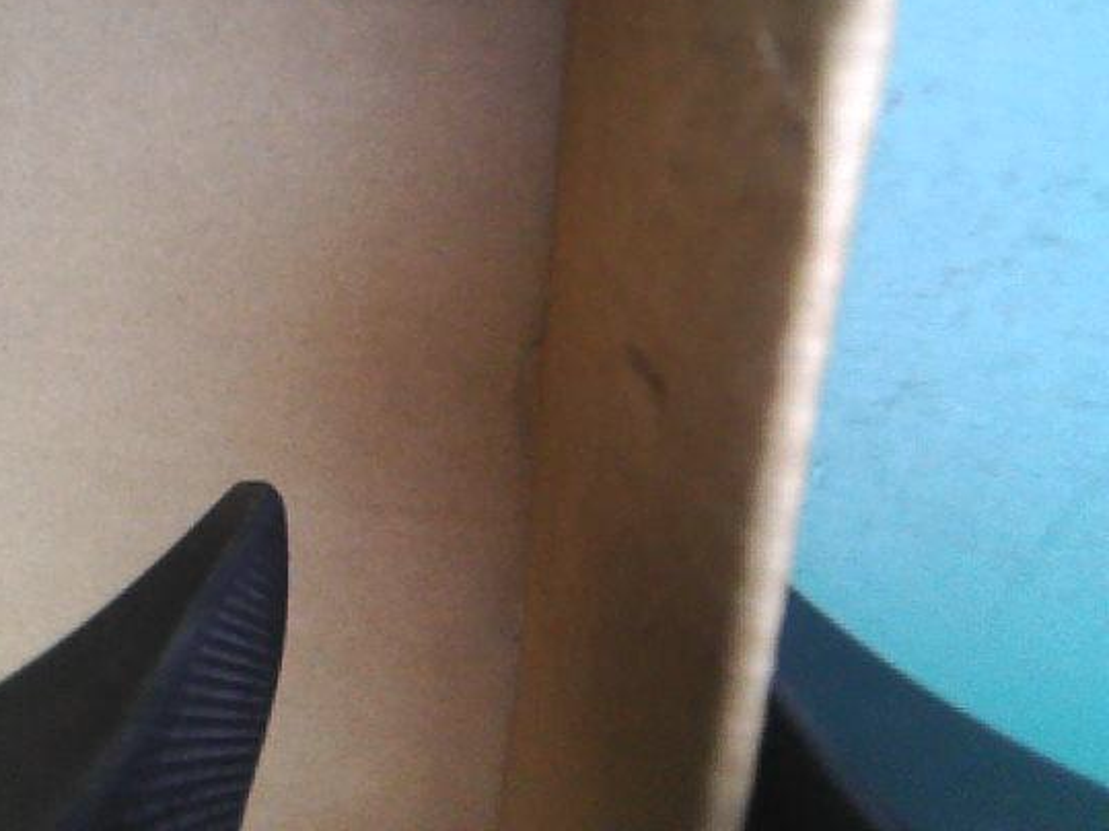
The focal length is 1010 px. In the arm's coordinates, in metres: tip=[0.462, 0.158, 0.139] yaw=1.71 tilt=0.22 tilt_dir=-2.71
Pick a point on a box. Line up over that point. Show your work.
Box: pixel (431, 214)
Where the gripper would land: (474, 433)
Gap right in the picture ≈ -0.008 m
Gap up in the picture ≈ 0.037 m
Picture right, in the arm's axes = (cos(yaw), sin(yaw)) = (cos(1.71), sin(1.71)) = (-0.139, 0.990)
Picture up, in the arm's axes = (-sin(yaw), cos(yaw)) = (-0.990, -0.139)
Move = gap right × picture right + gap up × picture up = -0.008 × (-0.139, 0.990) + 0.037 × (-0.990, -0.139) = (-0.036, -0.013) m
Goal = tip + move = (0.462, 0.158) + (-0.036, -0.013) = (0.426, 0.145) m
Distance to move = √((-0.036)² + (-0.013)²) = 0.038 m
Already lined up (within 0.02 m)? 0.038 ≥ 0.02, so no
